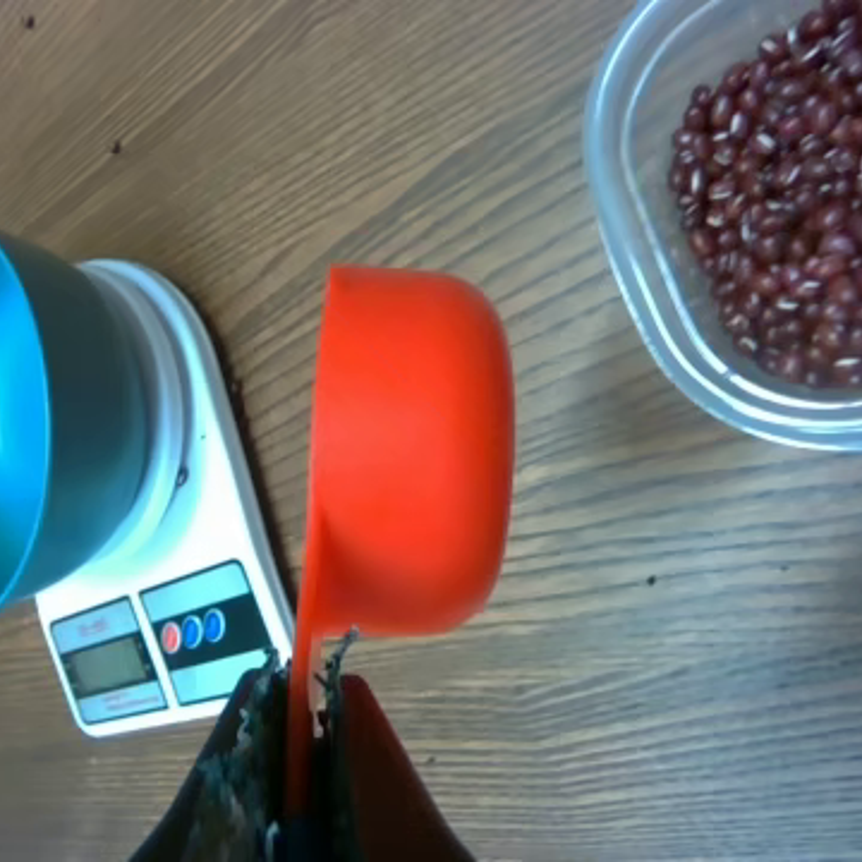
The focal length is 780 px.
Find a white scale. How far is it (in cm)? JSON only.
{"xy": [164, 618], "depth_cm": 34.9}
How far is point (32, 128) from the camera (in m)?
0.436
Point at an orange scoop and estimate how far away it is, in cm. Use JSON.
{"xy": [413, 422], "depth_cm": 8.9}
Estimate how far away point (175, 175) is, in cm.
37.0
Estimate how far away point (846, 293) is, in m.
0.178
